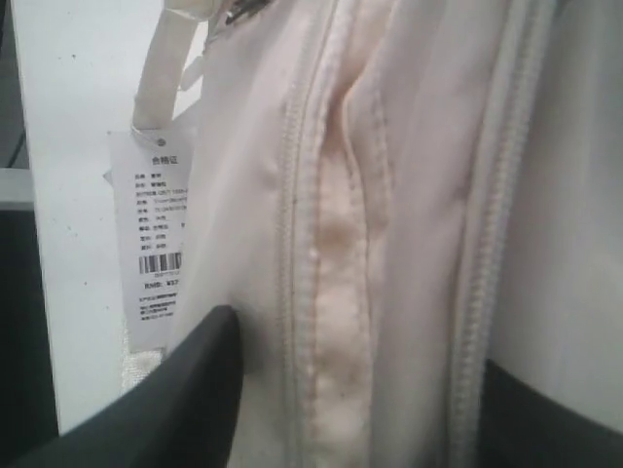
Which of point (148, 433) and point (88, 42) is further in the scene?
point (88, 42)

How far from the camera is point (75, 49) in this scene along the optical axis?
0.274 metres

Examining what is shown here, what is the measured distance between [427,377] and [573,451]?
2.7 cm

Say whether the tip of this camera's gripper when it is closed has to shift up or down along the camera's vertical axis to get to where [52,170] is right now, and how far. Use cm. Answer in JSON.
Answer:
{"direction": "up", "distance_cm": 5.7}

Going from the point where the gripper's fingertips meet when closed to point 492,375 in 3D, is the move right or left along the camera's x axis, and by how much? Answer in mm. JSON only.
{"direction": "right", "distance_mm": 29}

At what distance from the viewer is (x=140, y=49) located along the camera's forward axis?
0.911 ft

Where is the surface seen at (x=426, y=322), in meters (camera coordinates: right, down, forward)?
(0.020, 0.019, 0.084)

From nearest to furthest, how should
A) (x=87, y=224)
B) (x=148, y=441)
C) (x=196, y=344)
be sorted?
(x=148, y=441)
(x=196, y=344)
(x=87, y=224)

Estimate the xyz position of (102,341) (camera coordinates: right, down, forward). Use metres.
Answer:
(-0.107, 0.066, 0.249)

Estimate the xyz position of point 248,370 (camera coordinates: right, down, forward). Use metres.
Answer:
(-0.013, 0.034, 0.104)

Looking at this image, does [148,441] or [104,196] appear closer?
[148,441]

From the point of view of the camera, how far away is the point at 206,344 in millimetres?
93

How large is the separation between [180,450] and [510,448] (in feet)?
0.140

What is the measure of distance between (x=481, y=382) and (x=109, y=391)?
0.720 ft

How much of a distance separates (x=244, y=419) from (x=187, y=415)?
0.115 ft

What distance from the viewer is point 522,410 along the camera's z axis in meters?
0.070

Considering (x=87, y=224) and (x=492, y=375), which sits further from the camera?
(x=87, y=224)

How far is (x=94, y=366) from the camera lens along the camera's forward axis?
0.807 feet

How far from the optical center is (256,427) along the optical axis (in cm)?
10.1

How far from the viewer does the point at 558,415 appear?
69 mm

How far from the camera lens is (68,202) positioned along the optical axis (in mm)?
260

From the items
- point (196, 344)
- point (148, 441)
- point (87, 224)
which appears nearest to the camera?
point (148, 441)

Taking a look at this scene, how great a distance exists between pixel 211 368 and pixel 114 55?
0.243 metres

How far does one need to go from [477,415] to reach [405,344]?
0.059ft

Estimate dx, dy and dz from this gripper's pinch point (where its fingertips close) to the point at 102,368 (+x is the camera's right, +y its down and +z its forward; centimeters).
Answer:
(-10.7, 4.5, 12.6)

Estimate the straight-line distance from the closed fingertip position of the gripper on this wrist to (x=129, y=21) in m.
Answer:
0.240

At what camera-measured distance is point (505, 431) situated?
0.065 m
